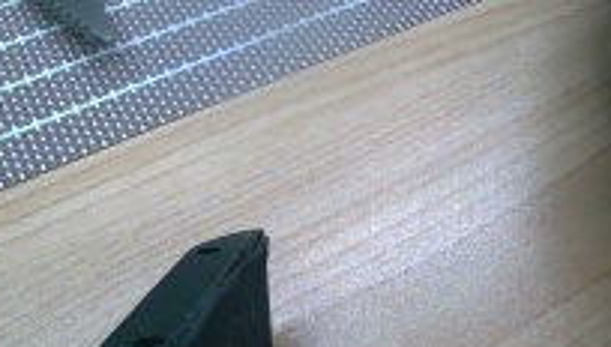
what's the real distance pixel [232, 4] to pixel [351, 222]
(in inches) 2.5
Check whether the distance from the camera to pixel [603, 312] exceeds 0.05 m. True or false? True.
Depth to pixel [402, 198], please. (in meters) 0.122
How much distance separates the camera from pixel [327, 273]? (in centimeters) 11.4
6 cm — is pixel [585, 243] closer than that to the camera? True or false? False.
